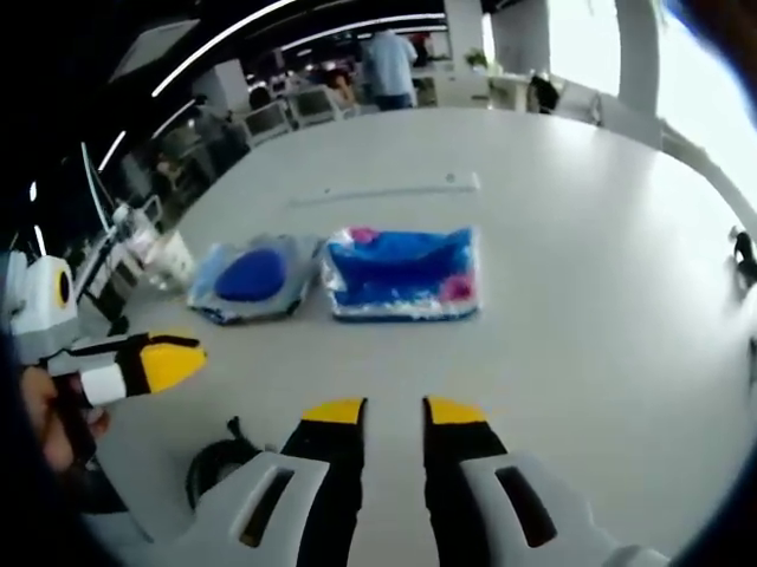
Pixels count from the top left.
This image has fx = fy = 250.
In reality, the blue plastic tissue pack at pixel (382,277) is 5.5 inches wide.
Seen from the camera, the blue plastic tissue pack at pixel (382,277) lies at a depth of 9.0 inches.
